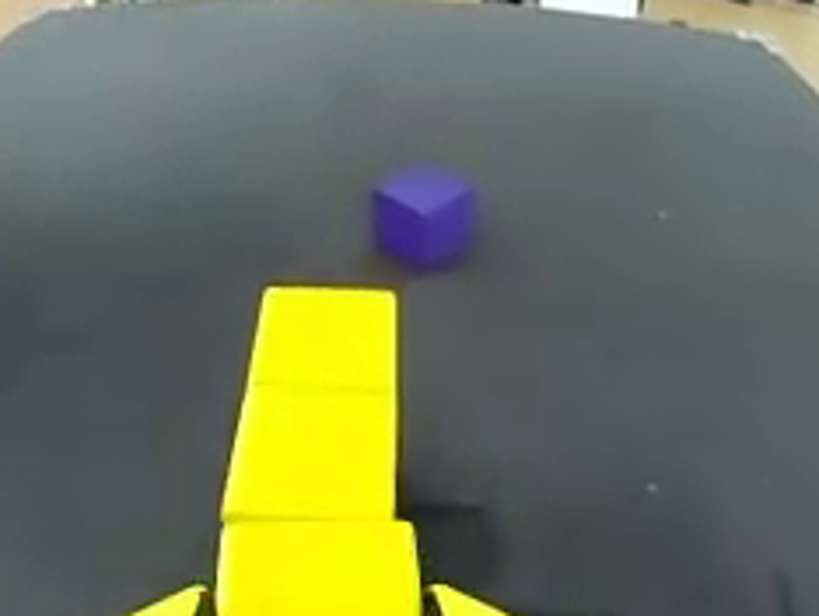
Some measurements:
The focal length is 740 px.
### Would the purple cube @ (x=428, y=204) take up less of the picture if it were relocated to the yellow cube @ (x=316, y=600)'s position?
no

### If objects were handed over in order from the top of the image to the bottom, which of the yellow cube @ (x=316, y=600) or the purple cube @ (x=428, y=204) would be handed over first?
the purple cube

